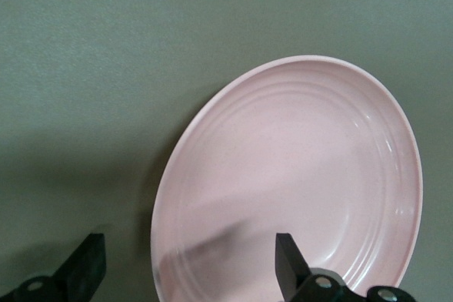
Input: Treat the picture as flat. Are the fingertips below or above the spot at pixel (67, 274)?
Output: Above.
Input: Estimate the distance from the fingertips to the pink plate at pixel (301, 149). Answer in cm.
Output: About 9 centimeters.
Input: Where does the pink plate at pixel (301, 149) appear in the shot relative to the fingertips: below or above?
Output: Above.
